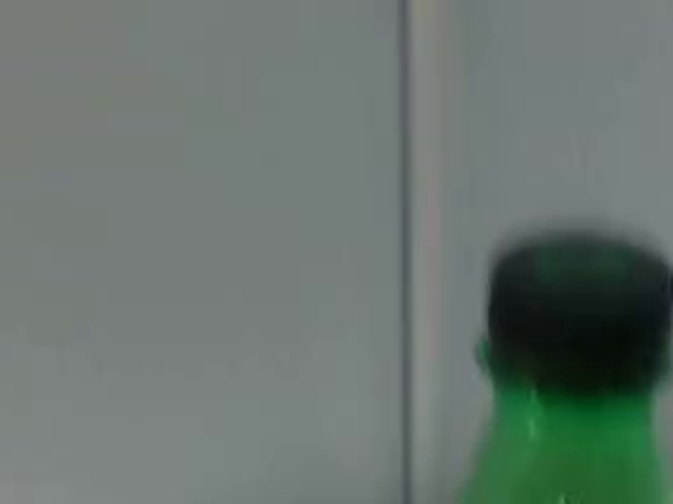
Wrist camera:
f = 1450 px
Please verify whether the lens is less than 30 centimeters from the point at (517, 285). Yes
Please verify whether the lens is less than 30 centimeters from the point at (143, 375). No
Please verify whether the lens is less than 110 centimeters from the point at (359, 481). Yes
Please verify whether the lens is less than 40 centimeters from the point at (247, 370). No
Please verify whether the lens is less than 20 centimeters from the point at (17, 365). No
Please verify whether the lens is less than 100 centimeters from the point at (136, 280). Yes
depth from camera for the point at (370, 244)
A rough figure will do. 52 centimeters
